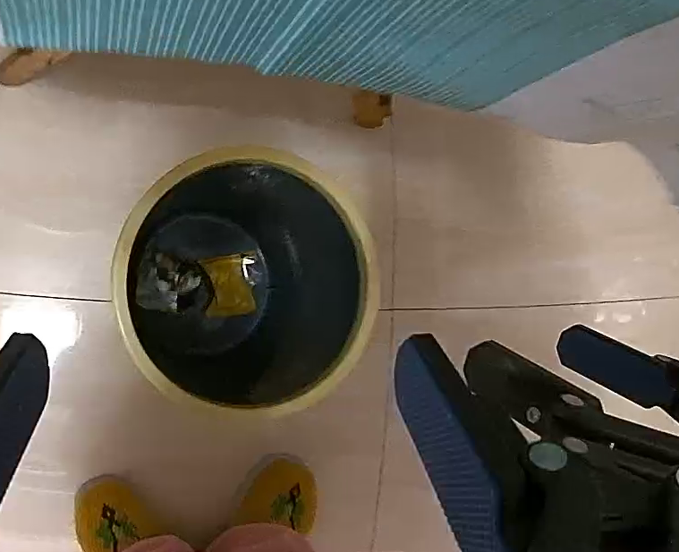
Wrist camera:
| d_depth(the spot at pixel column 394, row 297, the spot at pixel column 368, row 327) | 298 mm |
| measured depth of the spot at pixel column 271, row 415 | 475 mm |
| the spot at pixel column 91, row 502 camera range | 597 mm |
| depth reading for the spot at pixel column 597, row 234 | 1011 mm |
| depth of the spot at pixel column 556, row 232 | 960 mm |
| the spot at pixel column 321, row 529 observed depth | 766 mm |
